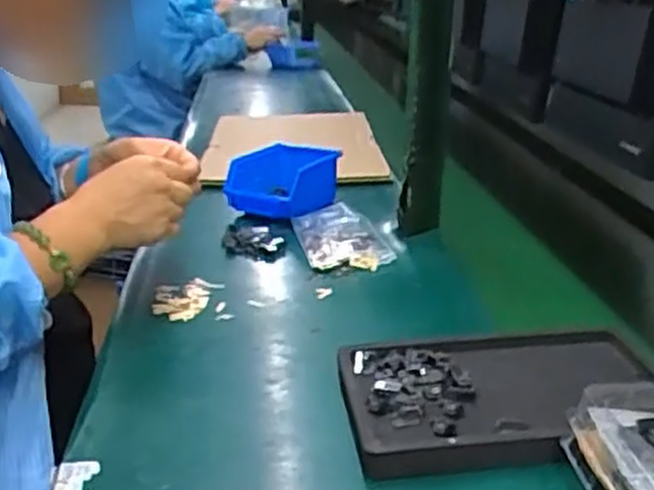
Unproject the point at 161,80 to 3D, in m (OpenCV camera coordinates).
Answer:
(-0.436, -0.437, 2.105)

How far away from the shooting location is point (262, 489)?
51.7cm

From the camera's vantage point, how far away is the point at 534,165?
141.9cm

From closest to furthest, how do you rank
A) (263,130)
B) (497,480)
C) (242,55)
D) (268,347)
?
(497,480) < (268,347) < (263,130) < (242,55)

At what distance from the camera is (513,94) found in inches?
64.17

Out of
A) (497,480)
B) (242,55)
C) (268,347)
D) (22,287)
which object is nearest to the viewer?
(497,480)

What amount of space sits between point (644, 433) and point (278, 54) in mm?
1900

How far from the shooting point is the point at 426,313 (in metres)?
0.77

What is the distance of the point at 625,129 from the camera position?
1129 millimetres

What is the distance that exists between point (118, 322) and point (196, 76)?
146.6cm

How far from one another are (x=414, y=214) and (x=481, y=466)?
1.521ft

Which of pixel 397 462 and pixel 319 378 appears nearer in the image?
pixel 397 462

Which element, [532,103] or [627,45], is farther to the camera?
[532,103]

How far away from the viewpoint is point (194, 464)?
1.791ft

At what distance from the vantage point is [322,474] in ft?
1.77

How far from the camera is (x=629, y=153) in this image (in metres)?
1.14

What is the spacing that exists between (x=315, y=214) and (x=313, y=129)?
549mm

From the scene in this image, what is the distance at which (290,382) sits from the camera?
653 millimetres

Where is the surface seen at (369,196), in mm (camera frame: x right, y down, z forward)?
(64, -73, 1172)

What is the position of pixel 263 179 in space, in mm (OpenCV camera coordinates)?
(-83, -86, 1043)

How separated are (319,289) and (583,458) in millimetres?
384

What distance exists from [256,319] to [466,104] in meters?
1.14

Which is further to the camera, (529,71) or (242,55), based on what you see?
(242,55)
